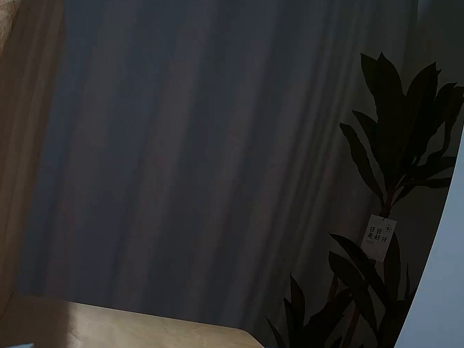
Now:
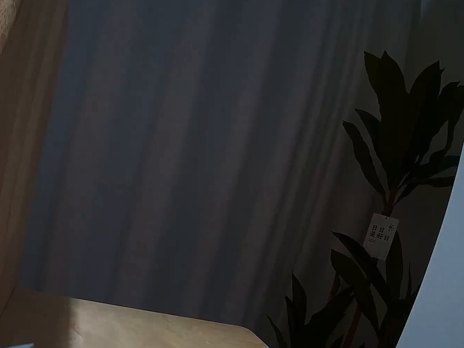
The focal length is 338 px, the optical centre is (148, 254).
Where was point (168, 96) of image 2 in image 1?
[165, 100]
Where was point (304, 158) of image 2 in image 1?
[301, 160]
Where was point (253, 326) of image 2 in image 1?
[251, 329]
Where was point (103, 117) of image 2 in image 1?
[101, 121]
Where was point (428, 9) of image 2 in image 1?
[424, 10]
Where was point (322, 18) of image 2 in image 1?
[318, 20]
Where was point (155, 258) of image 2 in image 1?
[153, 261]
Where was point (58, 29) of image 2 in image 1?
[54, 36]
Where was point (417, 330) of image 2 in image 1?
[414, 332]
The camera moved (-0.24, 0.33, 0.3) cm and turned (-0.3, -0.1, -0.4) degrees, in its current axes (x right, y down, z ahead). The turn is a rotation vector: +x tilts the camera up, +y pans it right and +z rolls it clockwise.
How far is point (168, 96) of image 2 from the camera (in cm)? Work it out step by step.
Same point in image 1: (165, 100)
Lens distortion: small
Corrected for the turn = (165, 100) rotated by (0.3, 0.1, 0.4) degrees = (167, 98)
Parallax in y = 98 - 96 = 2 px, too small to triangulate
Depth by eye ≈ 101.4 cm
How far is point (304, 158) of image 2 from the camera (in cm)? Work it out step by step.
Same point in image 1: (301, 160)
Lens distortion: too large to triangulate
Depth by eye ≈ 113.0 cm
